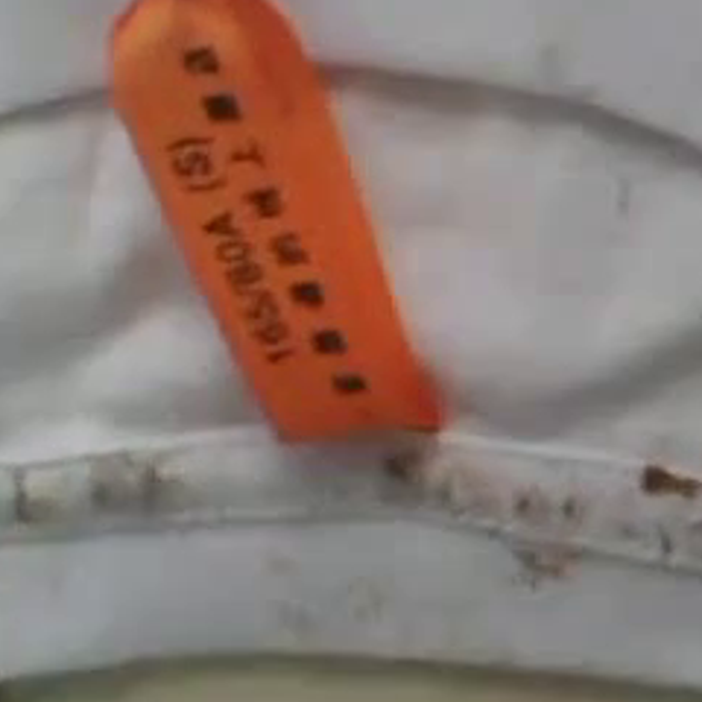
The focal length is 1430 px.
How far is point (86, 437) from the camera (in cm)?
15.5
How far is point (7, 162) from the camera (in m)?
0.15
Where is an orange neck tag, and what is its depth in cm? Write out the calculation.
Location: (220, 95)
Endpoints: (184, 255), (355, 178)
Span in the image = √((355 - 184)² + (255 - 178)²) = 188 px
Real span ≈ 1.8 cm
Depth = focal length × real span / span in the image = 1430 × 1.8 / 188 = 13.7 cm
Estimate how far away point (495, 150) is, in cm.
14.4
